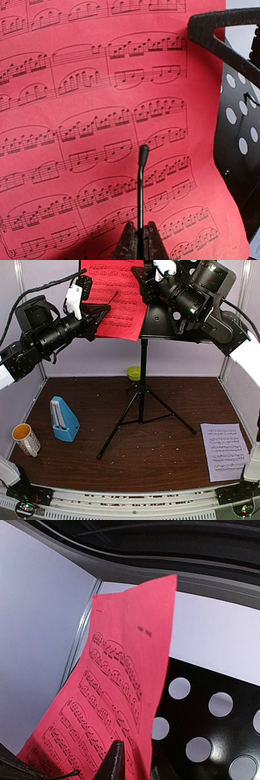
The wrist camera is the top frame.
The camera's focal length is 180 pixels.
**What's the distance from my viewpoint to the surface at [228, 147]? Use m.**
Around 0.19m

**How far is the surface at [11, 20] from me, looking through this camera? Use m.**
Around 0.08m

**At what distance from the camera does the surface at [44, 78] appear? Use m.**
Around 0.09m

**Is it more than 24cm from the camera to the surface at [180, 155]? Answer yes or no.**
No

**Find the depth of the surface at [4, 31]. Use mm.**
Around 77mm

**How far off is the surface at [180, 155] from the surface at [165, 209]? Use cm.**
Around 5cm

